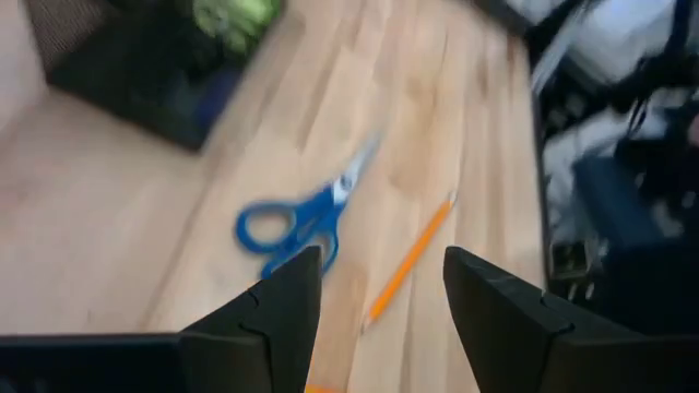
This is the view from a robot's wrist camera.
From the camera's viewpoint, the closer of point column 458, row 306 and point column 116, row 376 is point column 116, row 376.
Judging by eye, point column 230, row 310 is 6.5 centimetres from the camera.
The distance between the camera and point column 615, row 377 comes out to 4.6 centimetres.
